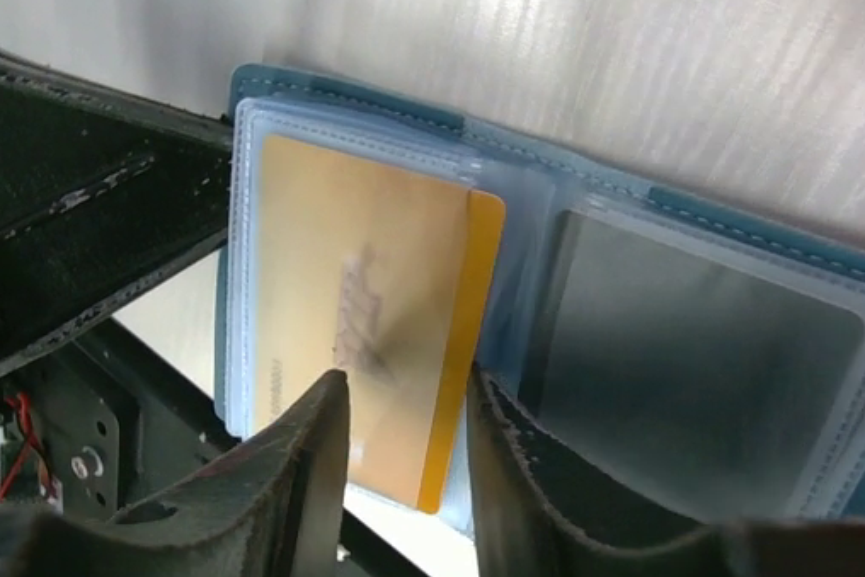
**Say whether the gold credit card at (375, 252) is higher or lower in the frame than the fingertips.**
higher

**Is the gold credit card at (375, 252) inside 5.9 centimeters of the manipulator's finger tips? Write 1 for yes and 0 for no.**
1

